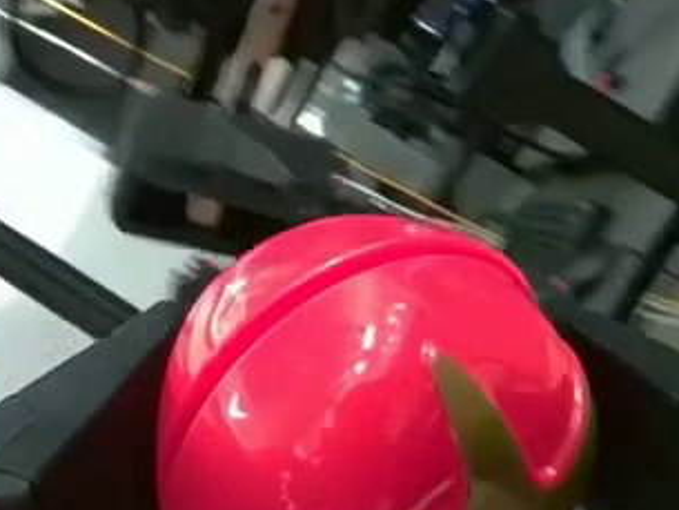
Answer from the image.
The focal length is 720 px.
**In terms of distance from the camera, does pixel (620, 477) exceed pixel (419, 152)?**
No

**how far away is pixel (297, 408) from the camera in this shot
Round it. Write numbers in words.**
Three inches

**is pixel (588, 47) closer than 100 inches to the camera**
Yes

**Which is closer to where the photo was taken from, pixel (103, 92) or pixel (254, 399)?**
Pixel (254, 399)

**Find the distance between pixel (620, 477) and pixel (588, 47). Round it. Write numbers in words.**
Fifty-nine inches

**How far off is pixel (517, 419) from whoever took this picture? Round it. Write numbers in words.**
Three inches

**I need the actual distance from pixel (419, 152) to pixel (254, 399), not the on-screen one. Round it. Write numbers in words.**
One hundred forty-seven inches

